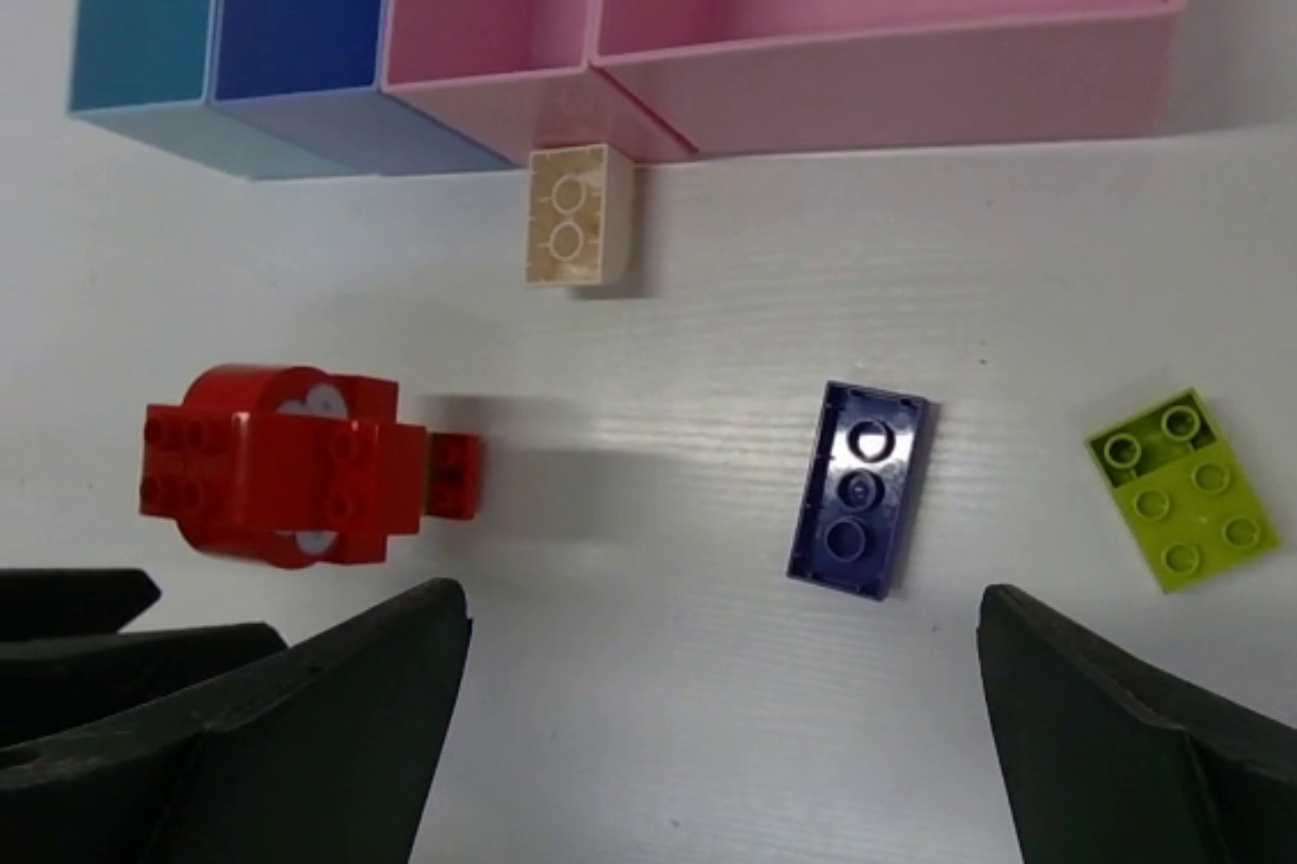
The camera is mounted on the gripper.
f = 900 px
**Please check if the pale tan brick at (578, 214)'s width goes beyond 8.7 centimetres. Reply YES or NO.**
NO.

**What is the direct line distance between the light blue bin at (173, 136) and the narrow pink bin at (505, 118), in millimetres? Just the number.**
147

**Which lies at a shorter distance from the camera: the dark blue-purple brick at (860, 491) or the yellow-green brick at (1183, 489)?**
yellow-green brick

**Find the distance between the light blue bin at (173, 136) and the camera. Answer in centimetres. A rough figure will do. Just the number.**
34

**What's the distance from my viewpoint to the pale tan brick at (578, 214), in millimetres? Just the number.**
307

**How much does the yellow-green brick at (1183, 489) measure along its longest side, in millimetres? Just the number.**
47

